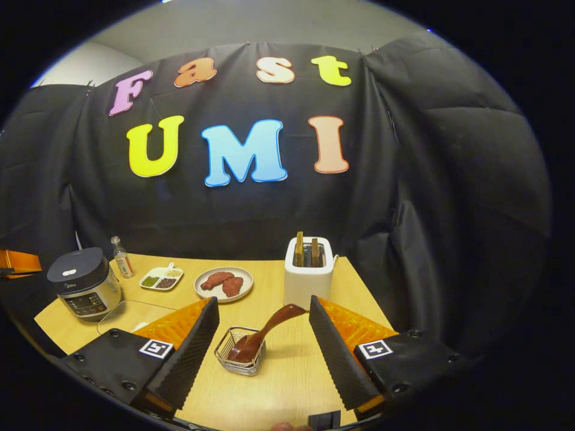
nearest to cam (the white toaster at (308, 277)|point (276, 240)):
the white toaster at (308, 277)
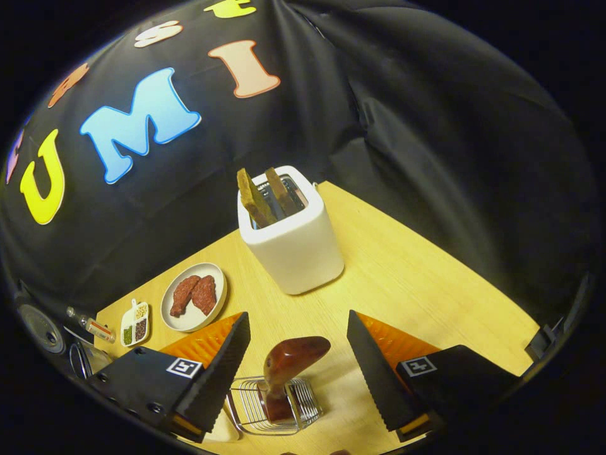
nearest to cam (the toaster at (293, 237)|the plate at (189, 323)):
the toaster
